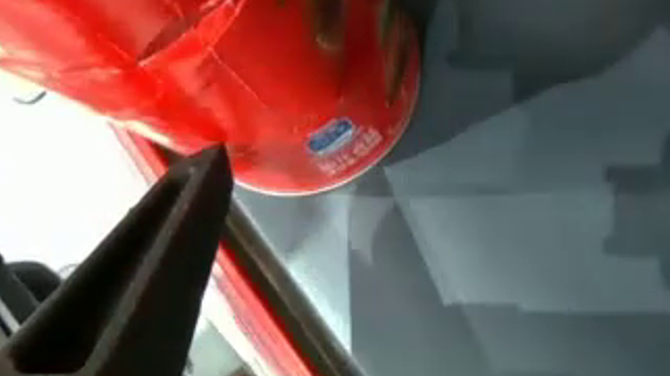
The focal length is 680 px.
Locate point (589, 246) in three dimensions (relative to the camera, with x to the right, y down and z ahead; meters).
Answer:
(0.067, 0.016, 0.171)

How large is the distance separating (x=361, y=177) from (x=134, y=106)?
0.087m

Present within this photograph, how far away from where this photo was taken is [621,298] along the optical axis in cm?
16.7

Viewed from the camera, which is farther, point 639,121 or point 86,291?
point 639,121

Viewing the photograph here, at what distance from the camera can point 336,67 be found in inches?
5.25

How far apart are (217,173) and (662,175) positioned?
0.119 metres

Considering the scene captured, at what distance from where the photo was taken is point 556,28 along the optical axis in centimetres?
18.5

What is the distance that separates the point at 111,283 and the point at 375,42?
0.076 meters

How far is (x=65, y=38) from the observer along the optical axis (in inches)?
3.47

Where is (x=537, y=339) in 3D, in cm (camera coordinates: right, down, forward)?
(5.2, 3.9, 16.9)

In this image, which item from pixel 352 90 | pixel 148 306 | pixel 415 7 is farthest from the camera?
pixel 415 7

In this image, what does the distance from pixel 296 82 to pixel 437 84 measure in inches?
2.87

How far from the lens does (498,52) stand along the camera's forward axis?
18.7cm

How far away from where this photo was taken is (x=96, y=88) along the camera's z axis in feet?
0.333

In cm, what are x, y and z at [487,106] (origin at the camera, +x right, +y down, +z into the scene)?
(4.3, -2.2, 18.4)

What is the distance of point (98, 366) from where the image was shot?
81 millimetres

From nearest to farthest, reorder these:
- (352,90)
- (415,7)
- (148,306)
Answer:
(148,306) → (352,90) → (415,7)

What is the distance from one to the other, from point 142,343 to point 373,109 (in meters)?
0.086

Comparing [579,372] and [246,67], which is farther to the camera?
[579,372]

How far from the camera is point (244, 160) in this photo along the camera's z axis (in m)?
0.149

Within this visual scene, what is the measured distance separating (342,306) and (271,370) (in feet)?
0.094

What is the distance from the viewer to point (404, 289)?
0.587 feet

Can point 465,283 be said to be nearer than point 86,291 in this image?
No
